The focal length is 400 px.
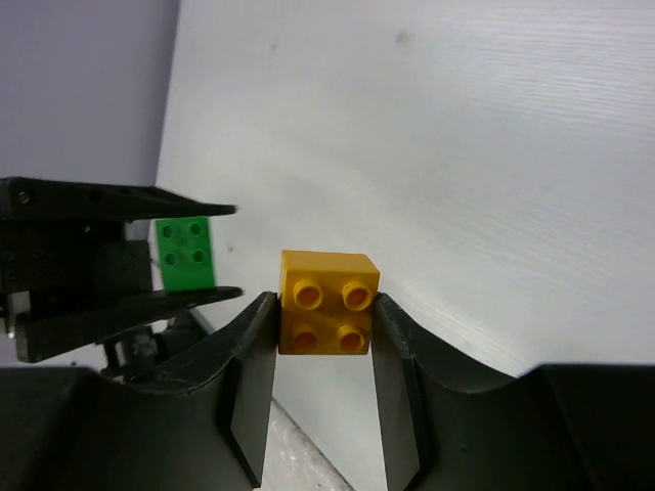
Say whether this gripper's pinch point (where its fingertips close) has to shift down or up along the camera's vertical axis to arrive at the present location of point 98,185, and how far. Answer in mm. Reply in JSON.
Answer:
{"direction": "up", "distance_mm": 55}

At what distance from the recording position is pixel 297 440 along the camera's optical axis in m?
0.49

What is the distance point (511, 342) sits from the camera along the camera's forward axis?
0.992 ft

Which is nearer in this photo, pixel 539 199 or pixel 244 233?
pixel 539 199

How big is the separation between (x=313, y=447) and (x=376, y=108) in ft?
1.26

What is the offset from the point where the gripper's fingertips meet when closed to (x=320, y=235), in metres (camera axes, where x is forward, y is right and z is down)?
(0.296, -0.003, -0.030)

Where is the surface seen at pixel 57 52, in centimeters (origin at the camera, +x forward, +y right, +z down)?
(61.9, -41.4, -29.7)

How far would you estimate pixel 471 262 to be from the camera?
322 millimetres

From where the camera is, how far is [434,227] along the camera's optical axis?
345 millimetres

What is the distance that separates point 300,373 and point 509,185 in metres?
0.32

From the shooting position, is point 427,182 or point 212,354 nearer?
point 212,354

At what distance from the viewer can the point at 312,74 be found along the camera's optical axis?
44.4 cm

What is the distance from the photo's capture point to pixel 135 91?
0.71 meters

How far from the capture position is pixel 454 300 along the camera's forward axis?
334mm

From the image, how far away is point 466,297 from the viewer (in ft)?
1.07

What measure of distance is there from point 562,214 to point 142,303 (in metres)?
0.28

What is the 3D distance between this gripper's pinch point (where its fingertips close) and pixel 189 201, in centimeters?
14.5

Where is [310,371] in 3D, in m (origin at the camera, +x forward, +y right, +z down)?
(0.467, -0.015, 0.148)

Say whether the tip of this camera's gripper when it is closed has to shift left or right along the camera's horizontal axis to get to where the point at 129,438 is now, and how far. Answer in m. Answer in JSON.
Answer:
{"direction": "left", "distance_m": 0.022}

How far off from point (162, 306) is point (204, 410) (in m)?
0.20

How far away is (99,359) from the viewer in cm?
53.8

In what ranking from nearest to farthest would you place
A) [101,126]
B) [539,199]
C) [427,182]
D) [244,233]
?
1. [539,199]
2. [427,182]
3. [244,233]
4. [101,126]

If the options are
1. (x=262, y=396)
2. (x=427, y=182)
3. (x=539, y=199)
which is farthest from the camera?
(x=427, y=182)

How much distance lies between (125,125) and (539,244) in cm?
71.0

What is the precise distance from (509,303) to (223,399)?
0.28 m

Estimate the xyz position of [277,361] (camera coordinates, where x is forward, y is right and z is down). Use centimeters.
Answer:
(51.1, -5.8, 14.9)

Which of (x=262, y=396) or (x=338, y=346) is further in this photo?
(x=338, y=346)
